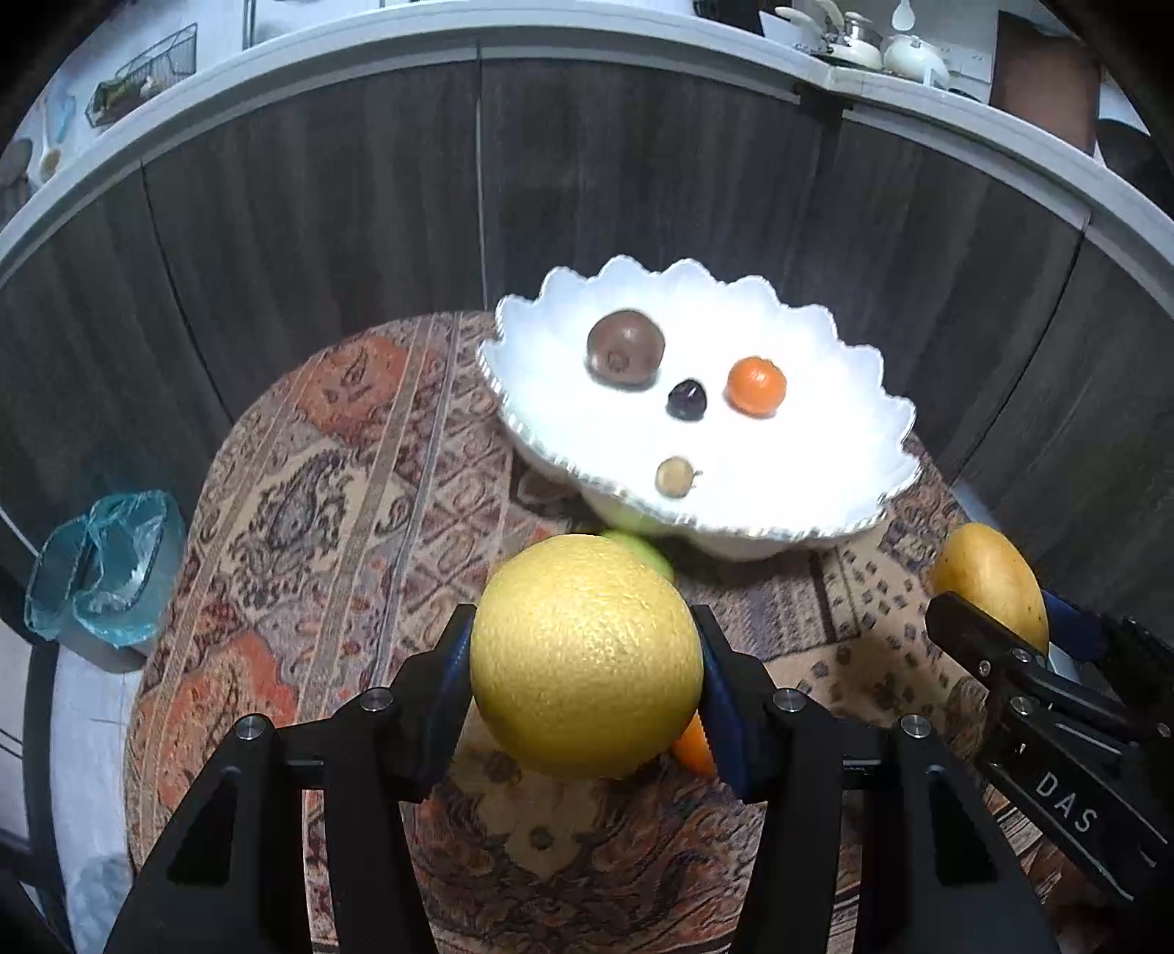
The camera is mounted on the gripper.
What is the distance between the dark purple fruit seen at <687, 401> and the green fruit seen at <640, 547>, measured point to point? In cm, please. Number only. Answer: 13.8
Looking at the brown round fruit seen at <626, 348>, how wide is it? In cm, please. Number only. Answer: 5.4
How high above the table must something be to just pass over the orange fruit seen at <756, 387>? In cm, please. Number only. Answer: 4.4
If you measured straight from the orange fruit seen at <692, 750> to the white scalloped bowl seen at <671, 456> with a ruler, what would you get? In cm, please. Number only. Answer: 15.9
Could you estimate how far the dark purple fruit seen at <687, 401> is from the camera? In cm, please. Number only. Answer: 29.1
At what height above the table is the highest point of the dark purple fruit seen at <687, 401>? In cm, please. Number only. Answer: 3.1
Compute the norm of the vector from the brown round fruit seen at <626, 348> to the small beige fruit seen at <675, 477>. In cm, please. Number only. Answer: 10.2
